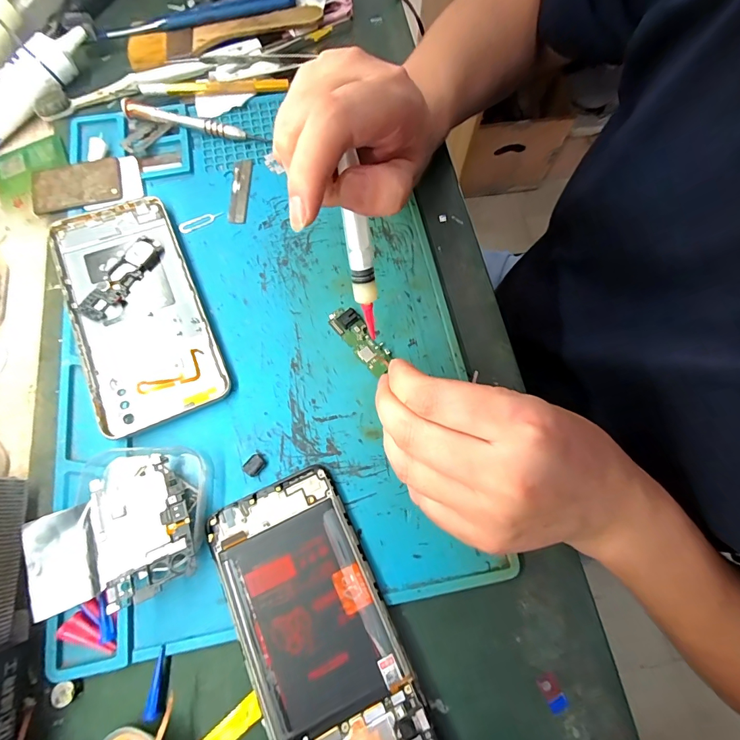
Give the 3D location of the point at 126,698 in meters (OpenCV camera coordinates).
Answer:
(-0.122, 0.164, 0.190)

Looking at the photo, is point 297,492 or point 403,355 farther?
point 403,355

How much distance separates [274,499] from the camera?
214mm

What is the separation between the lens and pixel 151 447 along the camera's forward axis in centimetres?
22.0

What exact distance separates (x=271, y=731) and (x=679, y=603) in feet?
0.711

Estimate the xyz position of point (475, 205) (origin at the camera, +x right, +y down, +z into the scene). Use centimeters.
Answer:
(33.1, -51.8, 119.5)

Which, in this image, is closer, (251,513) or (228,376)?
(251,513)

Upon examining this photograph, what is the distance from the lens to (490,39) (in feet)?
0.916

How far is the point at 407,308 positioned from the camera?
0.256 m

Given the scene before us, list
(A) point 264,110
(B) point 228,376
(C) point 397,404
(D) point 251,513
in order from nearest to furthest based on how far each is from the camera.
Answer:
1. (C) point 397,404
2. (D) point 251,513
3. (B) point 228,376
4. (A) point 264,110

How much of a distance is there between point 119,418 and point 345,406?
133 mm

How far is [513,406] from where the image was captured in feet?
0.518

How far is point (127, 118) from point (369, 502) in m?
0.344

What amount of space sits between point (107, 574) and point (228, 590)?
5.8 centimetres

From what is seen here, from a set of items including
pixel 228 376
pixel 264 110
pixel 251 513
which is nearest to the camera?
pixel 251 513

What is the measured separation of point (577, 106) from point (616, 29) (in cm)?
92.4

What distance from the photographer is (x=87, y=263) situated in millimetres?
256

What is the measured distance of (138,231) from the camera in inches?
10.45

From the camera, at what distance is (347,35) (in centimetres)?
34.1

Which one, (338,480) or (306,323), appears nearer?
(338,480)

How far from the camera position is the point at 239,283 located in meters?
0.261

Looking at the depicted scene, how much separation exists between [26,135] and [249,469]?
1.089 feet

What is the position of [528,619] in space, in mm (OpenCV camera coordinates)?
(85, 134, 203)
